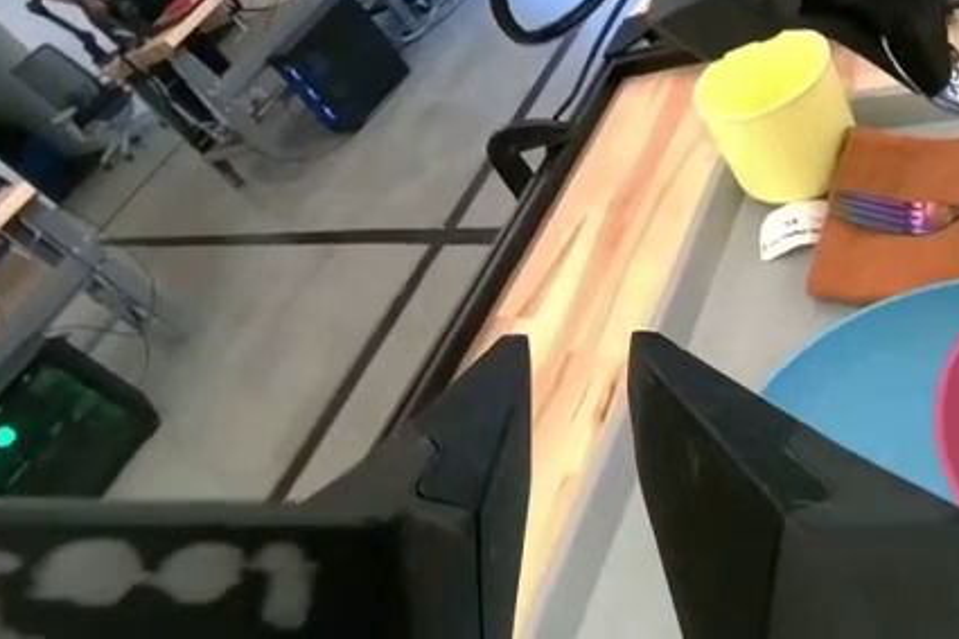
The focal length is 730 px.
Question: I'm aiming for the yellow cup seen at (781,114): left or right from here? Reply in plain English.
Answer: The side of the gripper that the yellow cup seen at (781,114) is on is the right.

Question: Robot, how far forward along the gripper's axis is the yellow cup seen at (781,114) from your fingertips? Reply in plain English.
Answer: The forward offset of the yellow cup seen at (781,114) from the gripper's fingertips along the gripper's axis is 34.1 cm.

